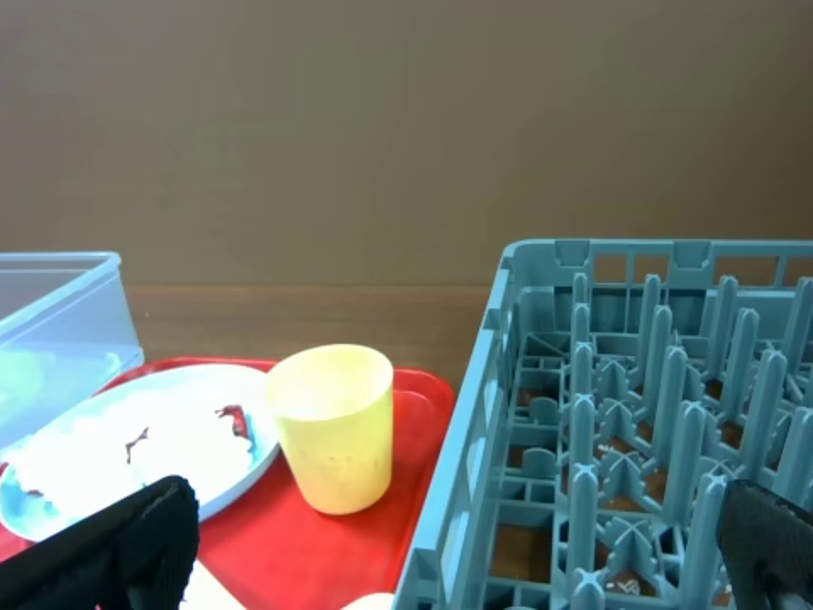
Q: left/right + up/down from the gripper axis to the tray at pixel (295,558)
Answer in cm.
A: left: 9 cm, down: 19 cm
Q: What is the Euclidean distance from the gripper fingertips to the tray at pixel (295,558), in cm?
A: 26 cm
